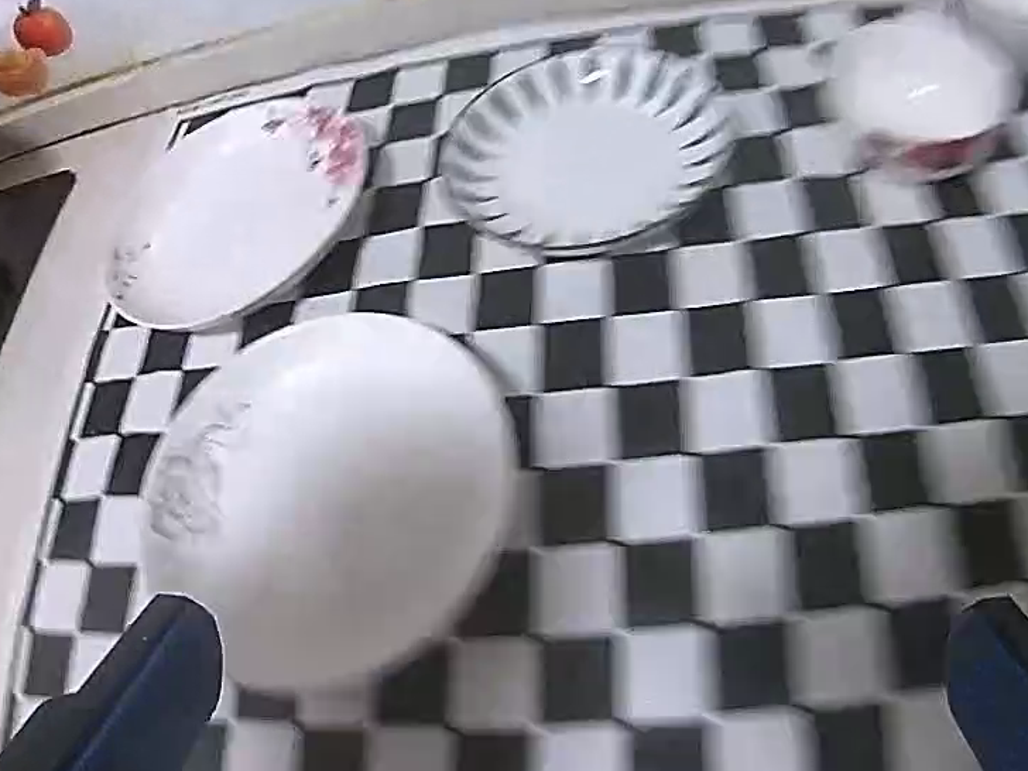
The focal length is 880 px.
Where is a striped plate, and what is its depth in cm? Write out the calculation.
Pixel: (586, 151)
Edges: (447, 187), (724, 118)
Apparent size = sqrt((724 - 447)**2 + (187 - 118)**2) = 285 px
Physical size ~ 17.8 cm
Distance from the camera = focal length * physical size / apparent size = 880 * 17.8 / 285 = 55.0 cm
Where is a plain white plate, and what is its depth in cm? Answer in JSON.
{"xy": [329, 497], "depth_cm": 43.6}
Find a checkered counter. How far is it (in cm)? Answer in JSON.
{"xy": [1014, 413], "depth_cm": 39.8}
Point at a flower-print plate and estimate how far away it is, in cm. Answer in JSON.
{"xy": [237, 215], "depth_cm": 56.9}
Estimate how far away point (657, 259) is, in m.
0.488
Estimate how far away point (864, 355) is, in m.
0.431
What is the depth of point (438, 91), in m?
0.612
